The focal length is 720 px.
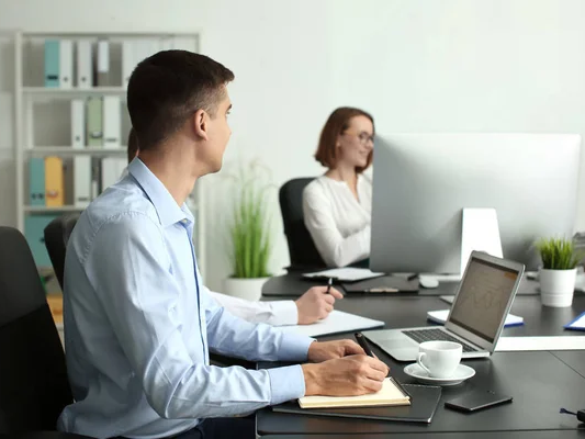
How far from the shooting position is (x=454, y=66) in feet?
15.7

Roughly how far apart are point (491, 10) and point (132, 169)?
3939 millimetres

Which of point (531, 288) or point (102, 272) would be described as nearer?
point (102, 272)

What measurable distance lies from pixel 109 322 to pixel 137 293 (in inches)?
5.6

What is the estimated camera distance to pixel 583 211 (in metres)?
4.84

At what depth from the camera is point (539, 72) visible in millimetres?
4791

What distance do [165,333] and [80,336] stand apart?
8.9 inches

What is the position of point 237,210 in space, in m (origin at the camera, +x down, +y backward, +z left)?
(-0.06, -4.83, 0.37)

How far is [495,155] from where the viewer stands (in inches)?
82.3

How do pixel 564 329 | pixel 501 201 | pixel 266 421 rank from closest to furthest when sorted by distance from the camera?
1. pixel 266 421
2. pixel 564 329
3. pixel 501 201

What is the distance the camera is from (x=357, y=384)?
48.5 inches

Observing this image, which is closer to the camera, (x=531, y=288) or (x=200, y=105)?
(x=200, y=105)

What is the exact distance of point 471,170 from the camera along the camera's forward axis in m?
2.11

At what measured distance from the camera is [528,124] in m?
4.81

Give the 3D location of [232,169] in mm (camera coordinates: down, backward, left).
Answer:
(-334, -4841, 404)

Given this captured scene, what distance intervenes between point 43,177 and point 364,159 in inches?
87.0

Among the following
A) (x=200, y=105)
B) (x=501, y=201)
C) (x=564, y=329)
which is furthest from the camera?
(x=501, y=201)

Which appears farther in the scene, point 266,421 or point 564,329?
point 564,329

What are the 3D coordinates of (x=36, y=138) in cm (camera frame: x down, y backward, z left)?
(-54, -484, 171)

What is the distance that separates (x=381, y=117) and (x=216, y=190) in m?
1.20

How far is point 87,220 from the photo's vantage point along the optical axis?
1.28 m

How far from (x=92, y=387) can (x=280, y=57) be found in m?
3.74

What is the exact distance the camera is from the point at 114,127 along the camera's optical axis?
15.0 ft
